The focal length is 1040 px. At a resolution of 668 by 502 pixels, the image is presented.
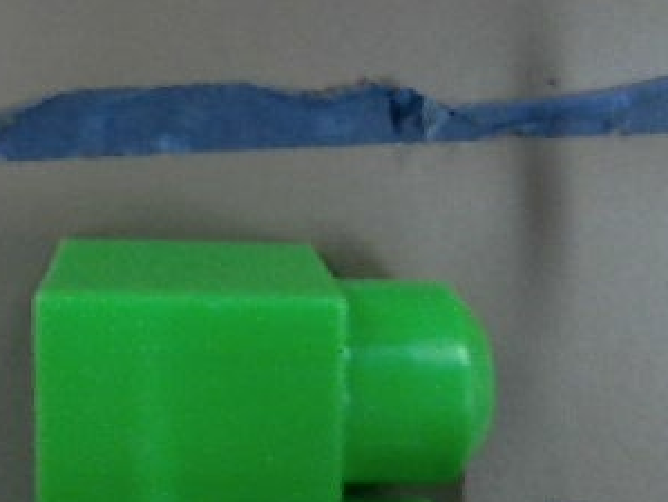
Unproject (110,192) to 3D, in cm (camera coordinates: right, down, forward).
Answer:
(-3.3, -0.9, 15.2)

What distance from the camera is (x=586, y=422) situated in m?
0.171

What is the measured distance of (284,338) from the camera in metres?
0.126

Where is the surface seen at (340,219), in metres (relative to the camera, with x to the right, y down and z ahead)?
(0.001, -0.005, 0.158)

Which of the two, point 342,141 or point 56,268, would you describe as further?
point 342,141

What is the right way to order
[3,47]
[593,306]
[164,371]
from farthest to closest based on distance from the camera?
1. [593,306]
2. [3,47]
3. [164,371]

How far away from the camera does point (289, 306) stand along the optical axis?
0.412 feet

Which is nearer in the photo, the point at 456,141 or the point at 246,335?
the point at 246,335

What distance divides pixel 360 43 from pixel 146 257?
45 mm

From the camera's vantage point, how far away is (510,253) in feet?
0.535

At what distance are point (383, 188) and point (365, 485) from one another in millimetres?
43

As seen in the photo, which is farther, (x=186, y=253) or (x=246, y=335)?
(x=186, y=253)

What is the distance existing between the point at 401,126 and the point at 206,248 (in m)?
0.034

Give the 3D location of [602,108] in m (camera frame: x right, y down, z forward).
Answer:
(0.039, -0.021, 0.160)

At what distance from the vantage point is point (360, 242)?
0.159 meters

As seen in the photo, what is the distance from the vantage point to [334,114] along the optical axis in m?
0.154

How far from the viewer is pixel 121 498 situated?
0.415 ft

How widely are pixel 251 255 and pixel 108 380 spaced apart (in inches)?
1.26

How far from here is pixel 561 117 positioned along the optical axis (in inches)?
6.28

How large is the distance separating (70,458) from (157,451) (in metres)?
0.011

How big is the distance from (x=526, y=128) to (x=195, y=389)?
66 mm

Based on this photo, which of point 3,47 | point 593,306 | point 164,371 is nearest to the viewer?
point 164,371

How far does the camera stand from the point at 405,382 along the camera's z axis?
0.138m
